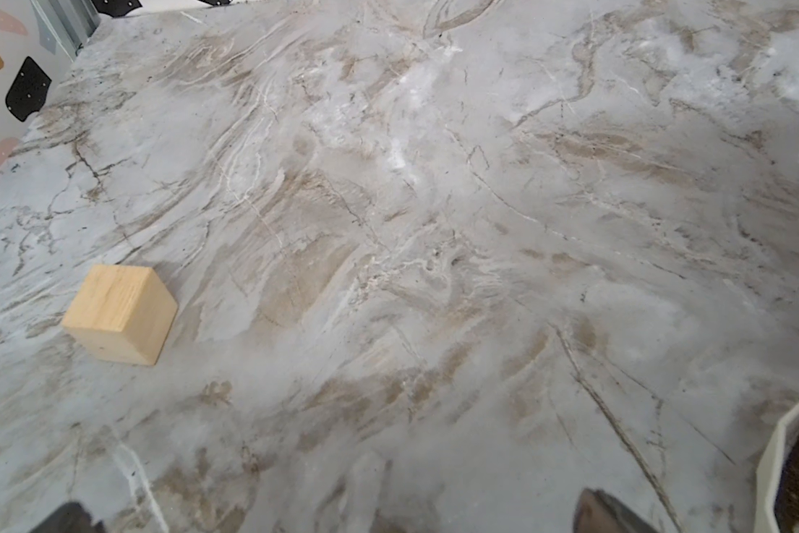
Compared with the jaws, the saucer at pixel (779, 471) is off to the right.
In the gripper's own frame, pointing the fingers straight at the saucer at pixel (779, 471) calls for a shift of 12.9 centimetres to the right and 3.0 centimetres down.
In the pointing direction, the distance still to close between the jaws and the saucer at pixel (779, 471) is 3.6 centimetres.
